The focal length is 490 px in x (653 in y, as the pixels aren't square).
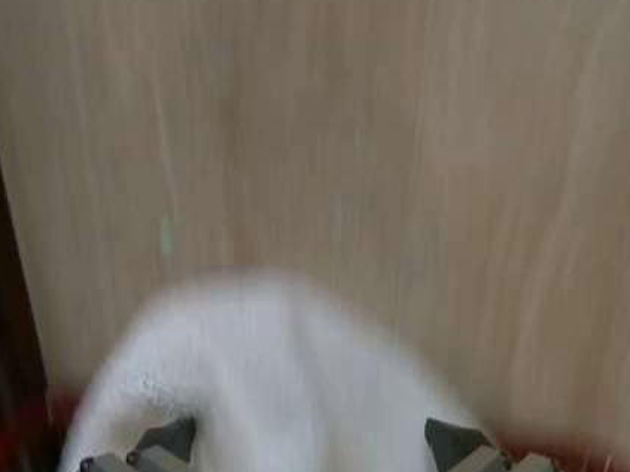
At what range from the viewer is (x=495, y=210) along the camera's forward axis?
27.3cm

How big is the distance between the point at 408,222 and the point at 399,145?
3.5 centimetres

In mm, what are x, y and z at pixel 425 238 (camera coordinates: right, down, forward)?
(63, 2, 281)

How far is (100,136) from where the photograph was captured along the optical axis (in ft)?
0.884

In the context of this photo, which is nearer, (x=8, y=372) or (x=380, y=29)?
(x=380, y=29)

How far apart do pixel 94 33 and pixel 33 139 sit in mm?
65

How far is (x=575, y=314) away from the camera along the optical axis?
0.291 meters

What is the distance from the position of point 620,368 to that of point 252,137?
24.7 cm

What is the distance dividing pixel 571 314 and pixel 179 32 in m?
0.253

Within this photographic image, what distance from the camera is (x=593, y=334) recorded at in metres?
0.295

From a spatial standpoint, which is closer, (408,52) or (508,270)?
(408,52)

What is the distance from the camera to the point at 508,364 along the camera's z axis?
30.6cm

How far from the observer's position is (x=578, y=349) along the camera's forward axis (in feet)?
0.980

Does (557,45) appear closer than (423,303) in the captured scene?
Yes

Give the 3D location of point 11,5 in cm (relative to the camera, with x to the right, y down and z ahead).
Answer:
(-16.0, -9.1, 24.7)

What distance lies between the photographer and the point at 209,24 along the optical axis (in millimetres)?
246

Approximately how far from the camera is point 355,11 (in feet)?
0.790

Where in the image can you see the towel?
[268,370]
